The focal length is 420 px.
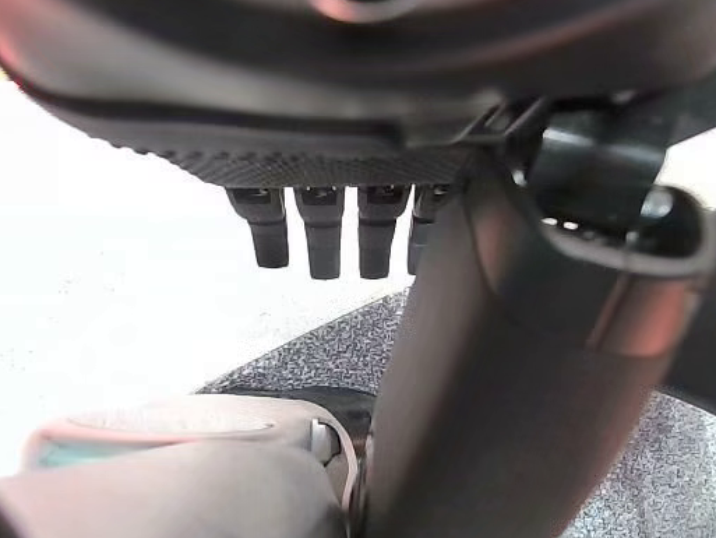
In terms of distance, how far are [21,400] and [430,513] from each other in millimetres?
518

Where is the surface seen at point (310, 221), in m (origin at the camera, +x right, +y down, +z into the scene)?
(-0.017, -0.017, 0.154)

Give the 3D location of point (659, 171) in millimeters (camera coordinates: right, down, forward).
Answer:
(44, -14, 63)

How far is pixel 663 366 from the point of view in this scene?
2.70 inches

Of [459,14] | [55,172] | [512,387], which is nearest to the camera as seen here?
[459,14]

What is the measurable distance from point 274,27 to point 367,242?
113 millimetres

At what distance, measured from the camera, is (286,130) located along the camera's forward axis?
0.066m

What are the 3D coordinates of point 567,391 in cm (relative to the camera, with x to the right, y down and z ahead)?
(3.5, 2.1, 7.1)

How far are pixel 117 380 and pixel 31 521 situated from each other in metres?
0.455

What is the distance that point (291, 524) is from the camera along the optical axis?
3.78 inches

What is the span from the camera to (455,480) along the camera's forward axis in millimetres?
84

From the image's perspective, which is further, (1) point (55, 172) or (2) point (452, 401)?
(1) point (55, 172)

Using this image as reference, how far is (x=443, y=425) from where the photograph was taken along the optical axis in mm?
81

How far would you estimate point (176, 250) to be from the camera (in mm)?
488

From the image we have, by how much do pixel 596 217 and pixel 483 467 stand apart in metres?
0.050

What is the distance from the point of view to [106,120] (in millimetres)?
64

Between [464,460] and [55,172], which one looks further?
[55,172]

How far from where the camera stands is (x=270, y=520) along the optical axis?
0.088 m

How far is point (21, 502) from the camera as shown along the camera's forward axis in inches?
2.50

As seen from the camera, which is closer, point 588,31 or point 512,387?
point 588,31

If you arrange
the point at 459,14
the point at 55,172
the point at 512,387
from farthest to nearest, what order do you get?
the point at 55,172
the point at 512,387
the point at 459,14

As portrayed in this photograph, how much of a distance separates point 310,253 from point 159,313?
36.4 cm

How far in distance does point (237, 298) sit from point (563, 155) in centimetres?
45.6
